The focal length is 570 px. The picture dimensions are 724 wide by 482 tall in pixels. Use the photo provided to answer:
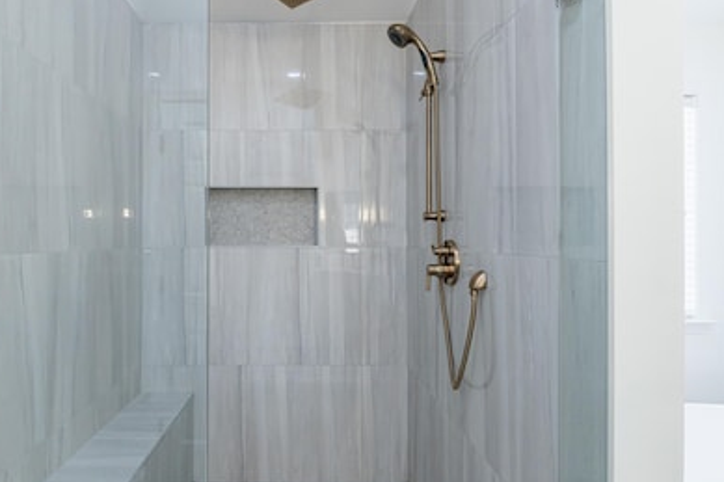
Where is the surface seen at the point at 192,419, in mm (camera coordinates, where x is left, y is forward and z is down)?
(388, 1268, 407)

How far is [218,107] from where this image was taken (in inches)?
120

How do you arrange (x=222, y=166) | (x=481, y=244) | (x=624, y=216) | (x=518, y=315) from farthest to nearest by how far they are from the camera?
(x=222, y=166), (x=481, y=244), (x=518, y=315), (x=624, y=216)

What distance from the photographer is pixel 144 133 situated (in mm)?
1210

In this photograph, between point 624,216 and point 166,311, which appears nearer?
point 624,216

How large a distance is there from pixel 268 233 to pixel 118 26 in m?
1.98

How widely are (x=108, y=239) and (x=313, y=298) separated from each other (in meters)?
1.92

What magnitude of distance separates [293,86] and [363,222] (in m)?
0.83

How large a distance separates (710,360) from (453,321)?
5.89 feet

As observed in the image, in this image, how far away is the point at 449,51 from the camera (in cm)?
217

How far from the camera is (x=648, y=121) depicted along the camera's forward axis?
992 mm

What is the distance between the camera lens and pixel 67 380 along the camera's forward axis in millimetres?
1233

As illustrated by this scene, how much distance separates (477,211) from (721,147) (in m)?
2.01

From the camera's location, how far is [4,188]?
118 cm

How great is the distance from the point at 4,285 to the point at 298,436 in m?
2.17

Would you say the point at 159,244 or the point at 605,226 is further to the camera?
the point at 159,244

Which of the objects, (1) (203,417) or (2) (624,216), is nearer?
(2) (624,216)

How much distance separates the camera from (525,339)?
1415 mm

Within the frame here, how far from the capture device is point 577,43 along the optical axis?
3.67 ft

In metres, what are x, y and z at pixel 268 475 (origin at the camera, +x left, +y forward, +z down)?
(0.51, 3.06, 1.27)

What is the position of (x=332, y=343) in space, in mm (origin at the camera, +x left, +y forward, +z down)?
(173, 3100, 554)

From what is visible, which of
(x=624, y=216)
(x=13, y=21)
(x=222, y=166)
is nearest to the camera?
(x=624, y=216)

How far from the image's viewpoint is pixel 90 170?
121 cm
